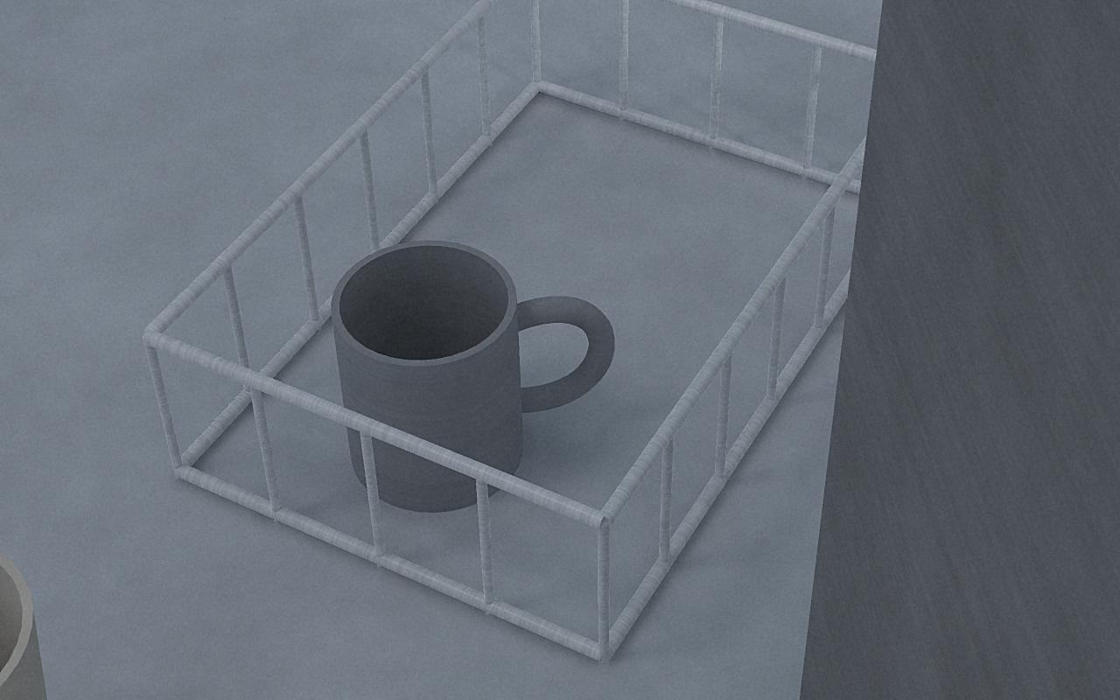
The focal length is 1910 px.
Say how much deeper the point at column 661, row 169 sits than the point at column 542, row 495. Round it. 24 cm
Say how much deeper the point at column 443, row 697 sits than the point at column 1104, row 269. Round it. 34 cm
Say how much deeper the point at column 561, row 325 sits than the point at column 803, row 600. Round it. 10 cm
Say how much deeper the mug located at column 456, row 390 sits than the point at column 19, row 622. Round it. 10 cm
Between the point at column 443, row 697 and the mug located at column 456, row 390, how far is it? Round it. 11 cm
